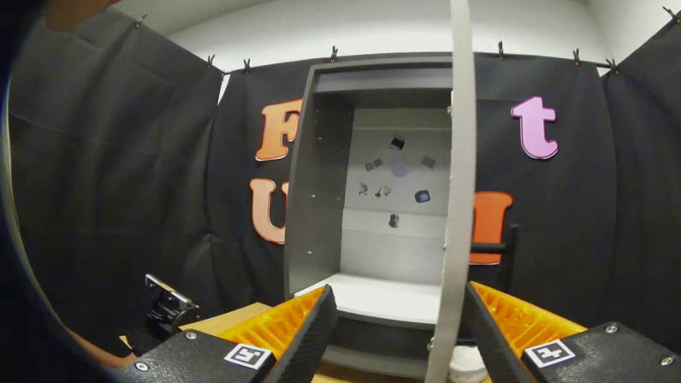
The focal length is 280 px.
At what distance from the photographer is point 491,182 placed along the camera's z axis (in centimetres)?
87.5

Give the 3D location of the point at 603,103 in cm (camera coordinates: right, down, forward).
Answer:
(111.1, -41.0, 71.3)

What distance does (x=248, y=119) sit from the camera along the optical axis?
126.2 centimetres

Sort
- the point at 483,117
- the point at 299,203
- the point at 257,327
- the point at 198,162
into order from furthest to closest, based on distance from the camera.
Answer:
the point at 198,162 → the point at 483,117 → the point at 299,203 → the point at 257,327

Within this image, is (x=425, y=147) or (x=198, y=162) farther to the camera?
(x=198, y=162)

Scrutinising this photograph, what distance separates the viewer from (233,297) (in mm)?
1266

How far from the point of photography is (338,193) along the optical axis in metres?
0.810

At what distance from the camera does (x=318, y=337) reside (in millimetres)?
118

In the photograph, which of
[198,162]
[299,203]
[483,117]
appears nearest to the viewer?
[299,203]

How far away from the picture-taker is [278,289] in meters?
1.139

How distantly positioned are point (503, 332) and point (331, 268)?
0.717m

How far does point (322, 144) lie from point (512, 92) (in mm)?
804

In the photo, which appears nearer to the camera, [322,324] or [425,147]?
[322,324]

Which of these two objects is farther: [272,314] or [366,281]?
[366,281]

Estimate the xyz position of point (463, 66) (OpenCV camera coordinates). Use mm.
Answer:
(80, -96, 154)

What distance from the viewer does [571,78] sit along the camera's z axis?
2.574 ft

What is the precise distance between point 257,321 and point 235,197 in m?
1.240

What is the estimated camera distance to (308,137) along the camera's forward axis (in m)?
0.659

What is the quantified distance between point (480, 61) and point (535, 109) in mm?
343

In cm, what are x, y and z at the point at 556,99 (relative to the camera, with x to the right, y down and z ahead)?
(86.6, -41.5, 80.4)

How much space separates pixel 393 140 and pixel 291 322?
75.9 centimetres

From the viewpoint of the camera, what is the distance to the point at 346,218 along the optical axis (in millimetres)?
847

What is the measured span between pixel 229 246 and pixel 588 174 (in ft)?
5.331
